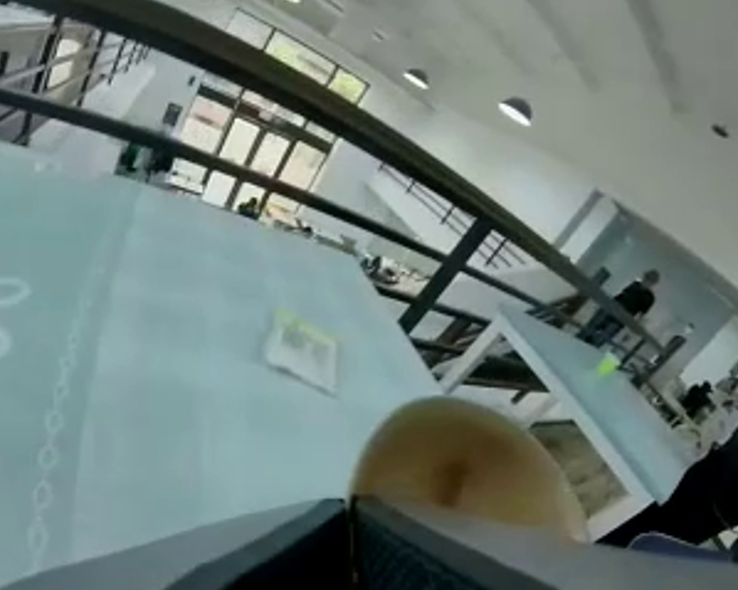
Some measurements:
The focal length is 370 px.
Compute the depth of the point at column 154, row 527 in camera coordinates. Tell me briefly.
About 188 mm from the camera.
What depth would a depth sensor at the camera report for the point at column 307, row 351? Tell me briefly.
Around 427 mm.
what depth is the point at column 294, row 309 at
Tell me briefly.
Close to 489 mm.
Compare the point at column 309, row 406 with the point at column 514, row 33: which one is closer to the camera? Answer in a sentence.
That would be the point at column 309, row 406.
Which one is less deep in the scene, the point at column 344, row 322 or the point at column 672, row 134? Answer in a sentence.
The point at column 344, row 322 is the nearer one.
